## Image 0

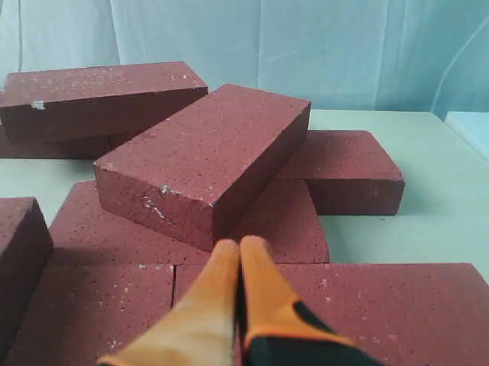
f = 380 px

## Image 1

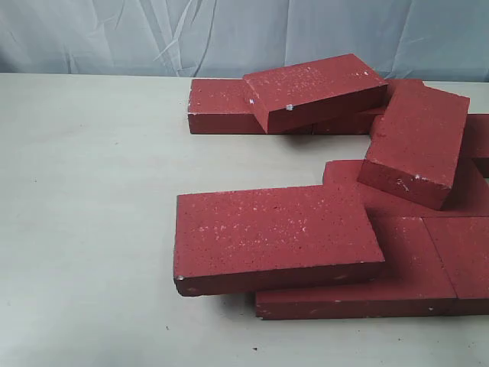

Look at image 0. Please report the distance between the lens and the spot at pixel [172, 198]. About 29.4cm from the camera.
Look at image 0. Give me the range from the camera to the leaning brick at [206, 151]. 34.1cm or so.
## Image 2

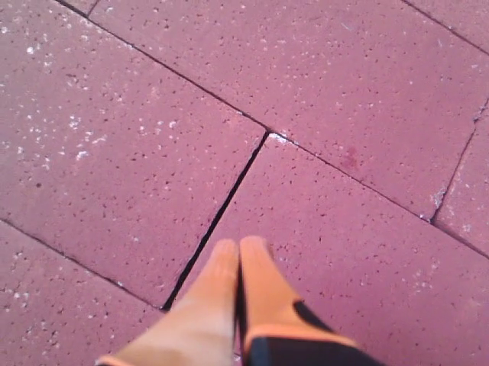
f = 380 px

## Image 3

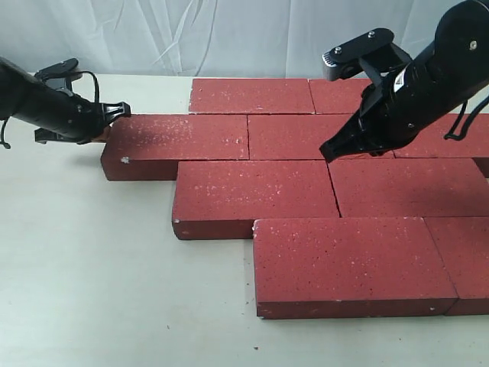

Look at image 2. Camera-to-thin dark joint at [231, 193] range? 22.1cm or so.
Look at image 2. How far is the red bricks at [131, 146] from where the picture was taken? Roughly 21.8cm.
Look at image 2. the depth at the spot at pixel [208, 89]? Close to 22.7cm.
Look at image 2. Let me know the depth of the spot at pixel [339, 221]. The camera is 22.3cm from the spot at pixel [339, 221].
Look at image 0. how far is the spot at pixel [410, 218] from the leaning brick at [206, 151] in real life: I get 25.1cm.
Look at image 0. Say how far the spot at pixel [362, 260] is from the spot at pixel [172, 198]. I'd say 20.1cm.
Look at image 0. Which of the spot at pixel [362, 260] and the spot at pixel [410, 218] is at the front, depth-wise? Pretty sure it's the spot at pixel [362, 260].
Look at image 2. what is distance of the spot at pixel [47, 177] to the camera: About 21.0cm.
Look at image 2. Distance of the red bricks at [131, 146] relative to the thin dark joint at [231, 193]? That's roughly 6.4cm.
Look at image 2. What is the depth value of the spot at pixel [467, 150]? It's roughly 23.9cm from the lens.
